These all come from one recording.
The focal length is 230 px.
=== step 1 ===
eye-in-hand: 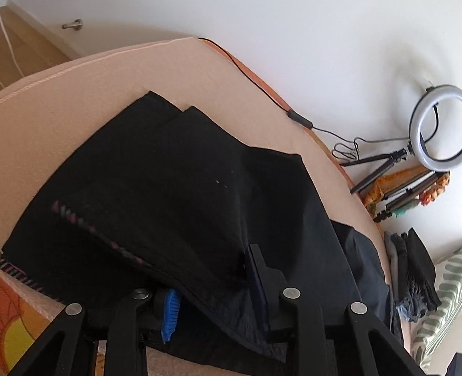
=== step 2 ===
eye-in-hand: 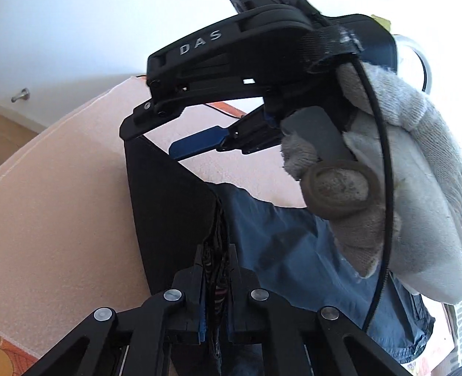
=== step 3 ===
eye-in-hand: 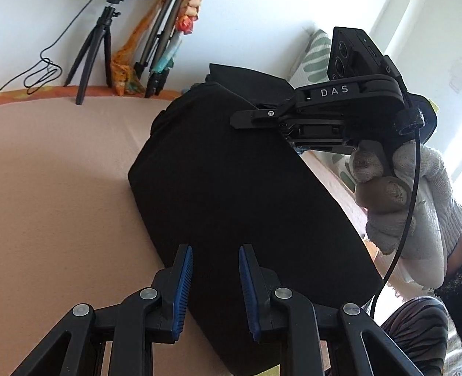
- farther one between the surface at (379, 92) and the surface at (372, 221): surface at (372, 221)
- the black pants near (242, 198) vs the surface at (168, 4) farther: surface at (168, 4)
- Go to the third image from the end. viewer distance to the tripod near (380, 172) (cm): 52
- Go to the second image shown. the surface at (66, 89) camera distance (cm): 54
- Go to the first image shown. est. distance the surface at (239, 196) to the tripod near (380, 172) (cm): 52
